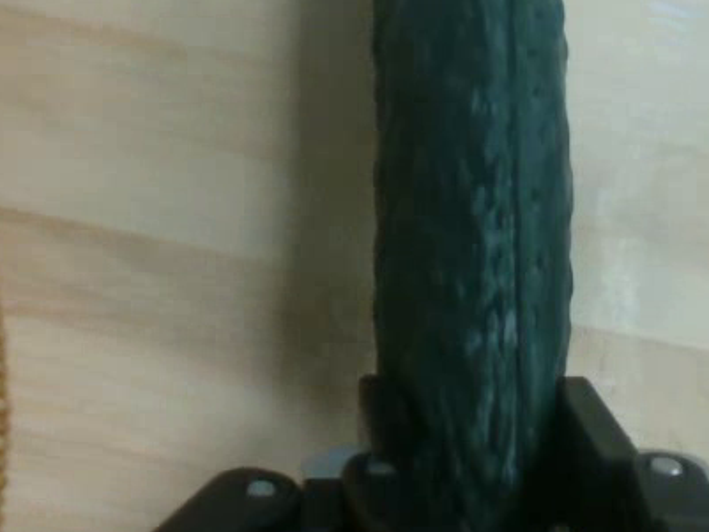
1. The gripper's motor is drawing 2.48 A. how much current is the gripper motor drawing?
The gripper motor is drawing 2.48 A.
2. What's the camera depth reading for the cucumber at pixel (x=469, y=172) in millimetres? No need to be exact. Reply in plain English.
Around 164 mm.
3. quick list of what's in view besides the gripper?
cucumber, pale wood surface, bit of yellowish-brown textured edge
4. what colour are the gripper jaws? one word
black
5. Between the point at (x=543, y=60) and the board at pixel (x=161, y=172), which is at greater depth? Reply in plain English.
I'd go with the board at pixel (x=161, y=172).
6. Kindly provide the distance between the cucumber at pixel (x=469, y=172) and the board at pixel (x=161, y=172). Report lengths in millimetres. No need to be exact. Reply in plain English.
The distance is about 97 mm.
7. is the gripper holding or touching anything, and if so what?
Yes, a cucumber is between its jaws.
